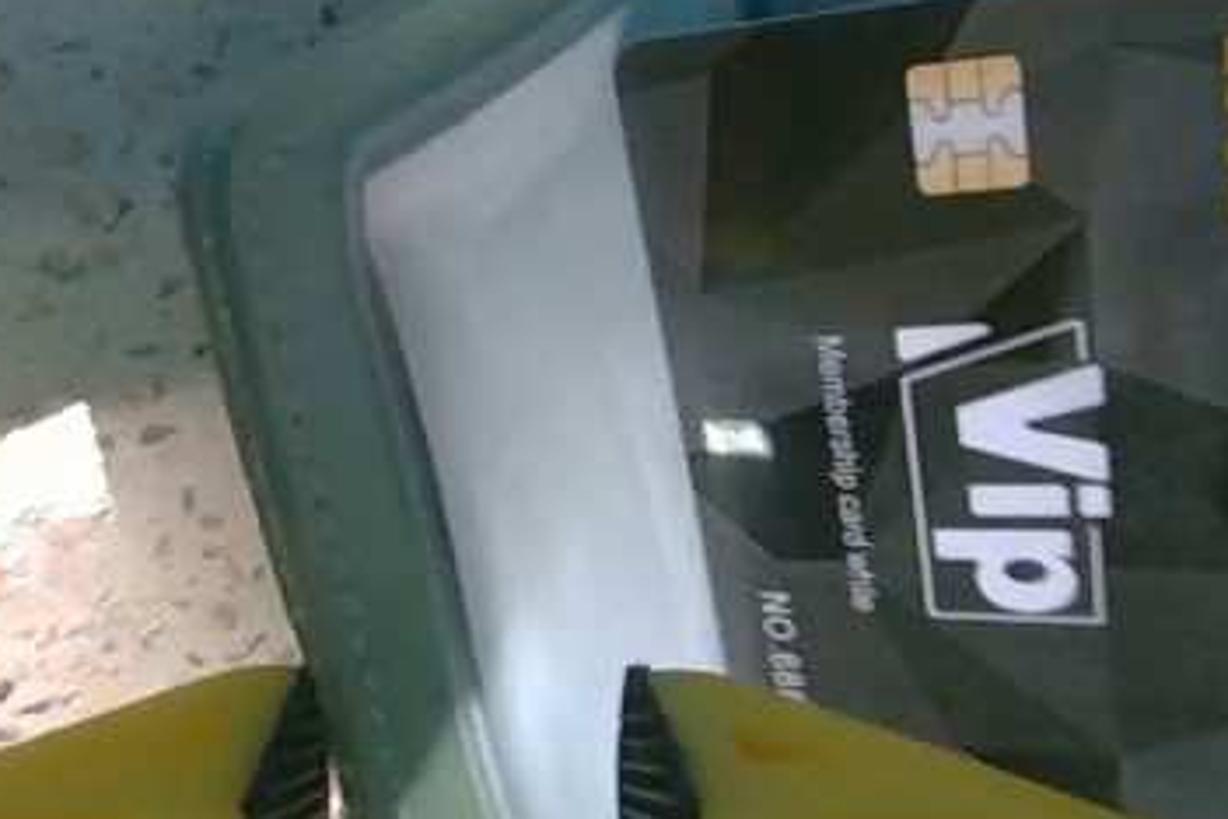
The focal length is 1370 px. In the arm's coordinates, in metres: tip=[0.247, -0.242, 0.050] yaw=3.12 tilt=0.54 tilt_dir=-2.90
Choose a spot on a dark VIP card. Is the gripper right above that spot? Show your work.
Dark VIP card: pixel (1016, 414)
Spot straight below the gripper: (460, 721)
Offset right in the image ≈ 0.051 m
Offset up in the image ≈ 0.012 m
Image right, in the arm's axes = (cos(yaw), sin(yaw)) = (cos(3.12), sin(3.12)) = (-1.000, 0.022)
Image up, in the arm's axes = (-sin(yaw), cos(yaw)) = (-0.022, -1.000)
Move = offset right · image right + offset up · image up = 0.051 · (-1.000, 0.022) + 0.012 · (-0.022, -1.000) = (-0.051, -0.011) m
Goal = tip + move = (0.247, -0.242) + (-0.051, -0.011) = (0.196, -0.253) m
Length of the move = √((-0.051)² + (-0.011)²) = 0.052 m
Lined up (within 0.02 m)? 0.052 ≥ 0.02, so no
